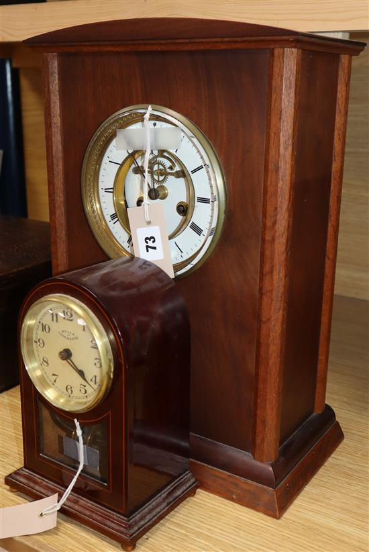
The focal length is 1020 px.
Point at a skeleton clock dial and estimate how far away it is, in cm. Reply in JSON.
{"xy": [166, 186], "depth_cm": 88.9}
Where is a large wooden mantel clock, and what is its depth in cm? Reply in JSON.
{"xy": [217, 217], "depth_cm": 86.0}
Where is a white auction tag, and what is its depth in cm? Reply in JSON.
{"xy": [151, 236], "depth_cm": 89.1}
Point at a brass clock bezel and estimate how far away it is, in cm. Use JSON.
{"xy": [93, 180], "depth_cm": 93.0}
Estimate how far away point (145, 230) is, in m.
0.892
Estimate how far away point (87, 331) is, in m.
0.813
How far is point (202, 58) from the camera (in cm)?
84.4
